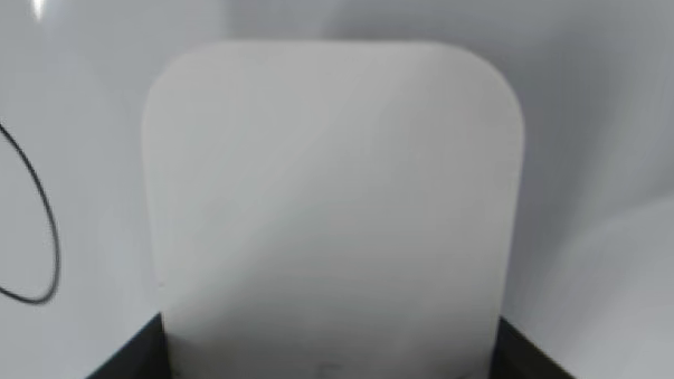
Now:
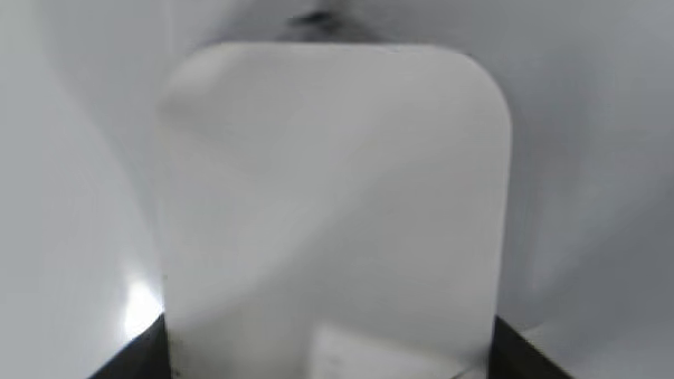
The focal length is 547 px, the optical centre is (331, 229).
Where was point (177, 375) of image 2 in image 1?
moved
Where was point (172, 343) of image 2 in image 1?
on the gripper
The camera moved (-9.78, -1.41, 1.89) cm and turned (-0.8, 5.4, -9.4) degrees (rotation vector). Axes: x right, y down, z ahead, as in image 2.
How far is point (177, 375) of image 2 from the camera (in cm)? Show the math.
Match in image 1: it moved, so can't triangulate
Estimated depth ≈ 10.3 cm
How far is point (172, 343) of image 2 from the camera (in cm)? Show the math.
Match in image 1: it moves with the camera, so can't triangulate
Estimated depth ≈ 10.2 cm
